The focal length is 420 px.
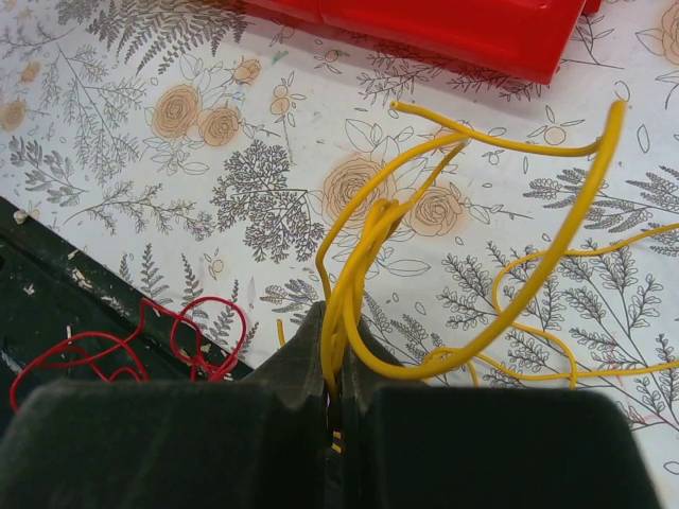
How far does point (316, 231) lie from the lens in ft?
0.73

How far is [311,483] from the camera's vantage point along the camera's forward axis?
6.2 cm

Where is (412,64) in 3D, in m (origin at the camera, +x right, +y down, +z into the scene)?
(0.039, -0.105, 0.224)

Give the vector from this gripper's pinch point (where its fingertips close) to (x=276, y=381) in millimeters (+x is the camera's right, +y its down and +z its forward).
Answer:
(-11, 4, -71)

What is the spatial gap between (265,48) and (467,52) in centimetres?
13.6

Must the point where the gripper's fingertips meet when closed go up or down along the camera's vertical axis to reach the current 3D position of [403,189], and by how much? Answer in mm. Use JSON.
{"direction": "up", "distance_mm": 55}

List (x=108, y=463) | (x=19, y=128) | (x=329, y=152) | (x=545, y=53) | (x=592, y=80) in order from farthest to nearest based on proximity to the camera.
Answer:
(x=19, y=128)
(x=329, y=152)
(x=592, y=80)
(x=545, y=53)
(x=108, y=463)

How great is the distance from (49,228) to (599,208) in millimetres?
344

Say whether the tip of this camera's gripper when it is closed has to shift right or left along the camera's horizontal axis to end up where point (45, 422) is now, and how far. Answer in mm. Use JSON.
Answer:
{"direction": "left", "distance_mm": 21}

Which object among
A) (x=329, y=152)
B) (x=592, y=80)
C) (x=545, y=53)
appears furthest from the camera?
(x=329, y=152)

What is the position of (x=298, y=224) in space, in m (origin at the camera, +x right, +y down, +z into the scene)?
(-0.023, -0.019, 0.228)

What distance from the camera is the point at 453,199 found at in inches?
7.94

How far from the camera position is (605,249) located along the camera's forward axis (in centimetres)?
17.5

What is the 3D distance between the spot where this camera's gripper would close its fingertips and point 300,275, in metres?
0.08

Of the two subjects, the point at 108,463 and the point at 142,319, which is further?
the point at 142,319

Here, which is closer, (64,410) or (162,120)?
(64,410)

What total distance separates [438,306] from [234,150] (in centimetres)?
15.4

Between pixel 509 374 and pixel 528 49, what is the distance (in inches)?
5.33

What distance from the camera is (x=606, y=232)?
17.6 centimetres

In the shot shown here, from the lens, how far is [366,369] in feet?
0.28

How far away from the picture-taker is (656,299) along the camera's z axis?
16.5cm

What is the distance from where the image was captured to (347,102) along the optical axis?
23.3 cm

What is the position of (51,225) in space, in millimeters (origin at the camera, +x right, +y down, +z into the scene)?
(-209, -25, 298)

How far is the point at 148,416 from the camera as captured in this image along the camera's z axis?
1.26 inches

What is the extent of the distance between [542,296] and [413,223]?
0.07 meters

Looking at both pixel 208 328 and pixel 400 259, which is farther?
pixel 208 328

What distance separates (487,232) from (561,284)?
0.04 metres
